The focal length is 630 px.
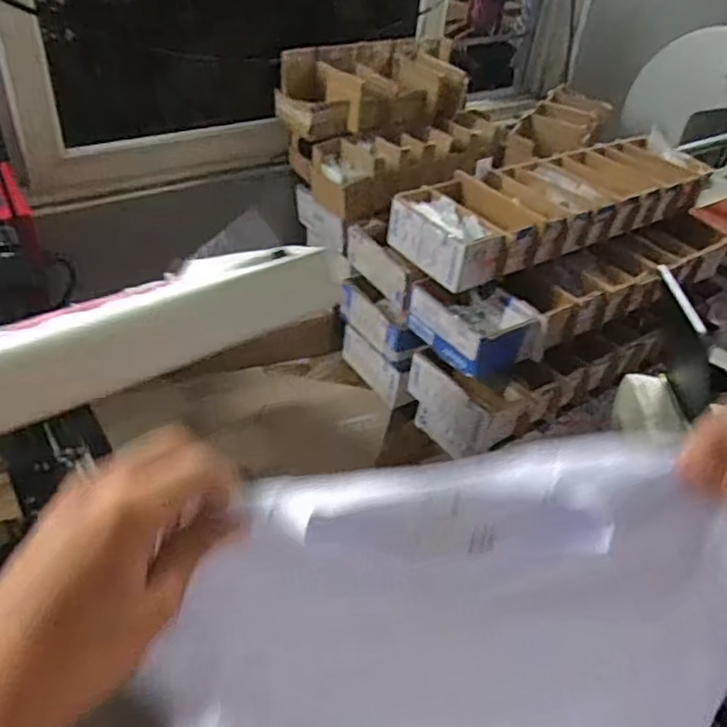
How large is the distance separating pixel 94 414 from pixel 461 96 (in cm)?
81.5

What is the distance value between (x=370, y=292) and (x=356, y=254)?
68mm

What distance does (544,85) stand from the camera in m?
1.48

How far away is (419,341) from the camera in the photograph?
3.035 feet

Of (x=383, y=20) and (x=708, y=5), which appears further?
(x=708, y=5)

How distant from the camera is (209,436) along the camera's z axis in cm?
94.3

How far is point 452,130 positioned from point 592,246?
0.31 meters

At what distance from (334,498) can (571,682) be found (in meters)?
0.17

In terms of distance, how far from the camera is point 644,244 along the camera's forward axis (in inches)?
42.17

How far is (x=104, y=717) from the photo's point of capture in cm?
51.3

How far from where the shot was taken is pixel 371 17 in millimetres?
1213

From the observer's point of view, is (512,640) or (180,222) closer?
(512,640)

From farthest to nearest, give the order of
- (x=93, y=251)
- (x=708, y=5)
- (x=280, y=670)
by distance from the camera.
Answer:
(x=708, y=5) → (x=93, y=251) → (x=280, y=670)

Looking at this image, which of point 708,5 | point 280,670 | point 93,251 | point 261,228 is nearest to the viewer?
point 280,670

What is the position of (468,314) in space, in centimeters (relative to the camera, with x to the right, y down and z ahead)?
(15.6, -7.3, 93.7)

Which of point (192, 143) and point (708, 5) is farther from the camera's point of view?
point (708, 5)

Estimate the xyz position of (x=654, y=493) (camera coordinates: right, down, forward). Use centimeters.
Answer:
(14.1, 6.3, 30.8)

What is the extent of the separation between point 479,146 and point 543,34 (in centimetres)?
56.9

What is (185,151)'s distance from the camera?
1030 mm

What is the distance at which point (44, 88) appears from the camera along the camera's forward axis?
0.85 meters

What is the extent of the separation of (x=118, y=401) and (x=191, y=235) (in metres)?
0.31

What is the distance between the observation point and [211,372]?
1.08 m

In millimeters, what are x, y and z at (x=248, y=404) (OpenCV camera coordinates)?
(-187, 66, 1028)
